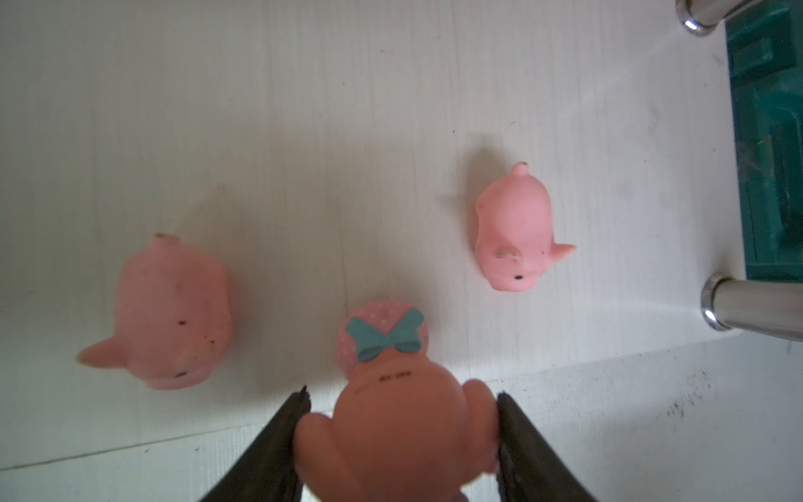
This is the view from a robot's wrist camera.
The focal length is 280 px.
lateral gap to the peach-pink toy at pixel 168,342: Left: 7.1 cm.
